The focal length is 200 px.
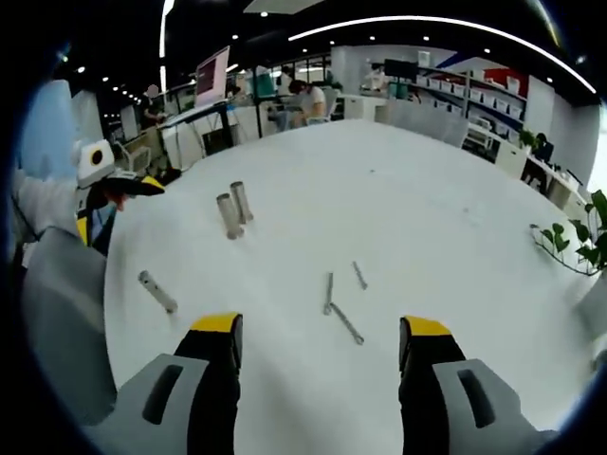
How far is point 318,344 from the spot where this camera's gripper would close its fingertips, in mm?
55

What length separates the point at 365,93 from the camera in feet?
12.843

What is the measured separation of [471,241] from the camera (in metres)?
0.249

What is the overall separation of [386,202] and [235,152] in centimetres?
50.1

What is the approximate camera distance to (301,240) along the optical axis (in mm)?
268

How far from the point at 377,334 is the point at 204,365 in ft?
0.516

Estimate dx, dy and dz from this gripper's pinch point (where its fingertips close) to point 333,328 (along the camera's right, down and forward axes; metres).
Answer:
(0.015, 0.030, 0.049)

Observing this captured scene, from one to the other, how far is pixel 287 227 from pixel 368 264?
0.126 metres

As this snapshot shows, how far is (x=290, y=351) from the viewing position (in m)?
0.158

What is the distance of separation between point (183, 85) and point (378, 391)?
6.055 metres

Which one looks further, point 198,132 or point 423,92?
point 423,92

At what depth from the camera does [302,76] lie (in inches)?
170.43

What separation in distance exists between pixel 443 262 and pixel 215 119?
82.33 inches

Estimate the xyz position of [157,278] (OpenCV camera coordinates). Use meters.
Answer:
(-0.219, 0.066, 0.215)

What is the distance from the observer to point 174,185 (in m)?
0.438

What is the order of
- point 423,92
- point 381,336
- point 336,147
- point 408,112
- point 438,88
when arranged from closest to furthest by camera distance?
point 381,336, point 336,147, point 408,112, point 438,88, point 423,92

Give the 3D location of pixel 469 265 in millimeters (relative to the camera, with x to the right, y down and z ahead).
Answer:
(216, 48, 215)

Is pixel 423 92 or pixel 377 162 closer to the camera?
pixel 377 162

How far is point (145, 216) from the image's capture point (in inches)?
13.22

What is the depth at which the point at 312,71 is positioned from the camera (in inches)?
167.06

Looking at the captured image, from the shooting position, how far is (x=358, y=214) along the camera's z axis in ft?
1.004

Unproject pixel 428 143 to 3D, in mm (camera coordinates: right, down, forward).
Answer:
(463, -354, 661)

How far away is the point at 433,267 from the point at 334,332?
0.150 metres

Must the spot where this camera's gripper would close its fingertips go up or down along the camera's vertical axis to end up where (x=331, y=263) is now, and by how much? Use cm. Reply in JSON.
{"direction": "up", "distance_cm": 2.4}

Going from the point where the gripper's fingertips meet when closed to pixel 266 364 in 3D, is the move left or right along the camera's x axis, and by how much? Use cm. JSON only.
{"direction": "left", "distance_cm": 4.5}

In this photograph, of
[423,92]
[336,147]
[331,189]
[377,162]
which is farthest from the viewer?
[423,92]

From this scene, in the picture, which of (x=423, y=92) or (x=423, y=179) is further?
(x=423, y=92)
